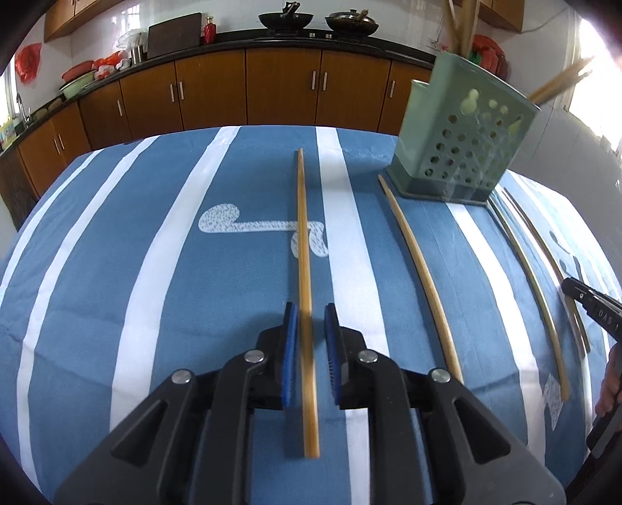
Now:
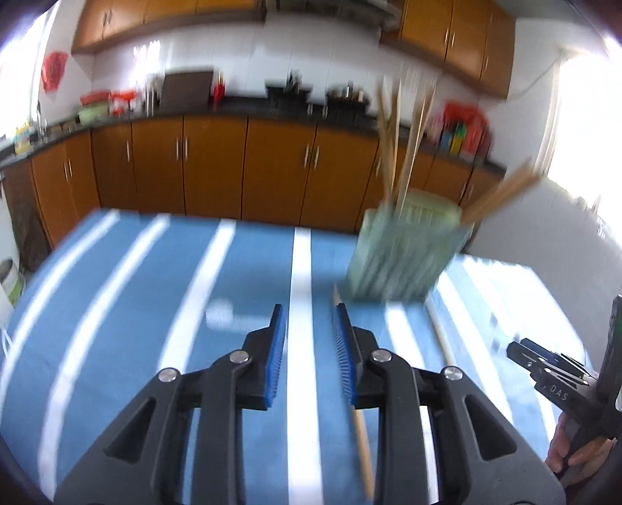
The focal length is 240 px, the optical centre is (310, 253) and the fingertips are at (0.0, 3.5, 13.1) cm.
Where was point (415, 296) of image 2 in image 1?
[477, 198]
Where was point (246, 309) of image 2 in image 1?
[259, 211]
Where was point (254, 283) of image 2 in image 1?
[268, 178]
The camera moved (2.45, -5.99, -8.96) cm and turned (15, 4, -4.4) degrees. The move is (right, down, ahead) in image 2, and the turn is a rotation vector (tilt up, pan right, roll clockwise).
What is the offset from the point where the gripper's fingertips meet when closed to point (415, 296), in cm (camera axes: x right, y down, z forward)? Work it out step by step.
Match in image 1: (477, 198)
Lens distortion: too large to triangulate
Estimated depth ≈ 32.0 cm
Right of the camera ≈ 15.2 cm
Down from the camera ≈ 6.3 cm
Offset = (right, down, depth) − fingertips = (15.2, 6.3, 32.0) − (0.0, 3.5, 13.1) = (15.2, 2.8, 18.9) cm
Is that point where the fingertips would close? no
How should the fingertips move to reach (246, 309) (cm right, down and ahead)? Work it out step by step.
Match in image 1: (259, 211)
Lens distortion: too large to triangulate
Estimated depth ≈ 28.1 cm
Right of the camera ≈ -7.8 cm
Down from the camera ≈ 6.9 cm
Offset = (right, down, depth) − fingertips = (-7.8, 6.9, 28.1) − (0.0, 3.5, 13.1) = (-7.8, 3.4, 15.0) cm
Is that point where the fingertips would close? no
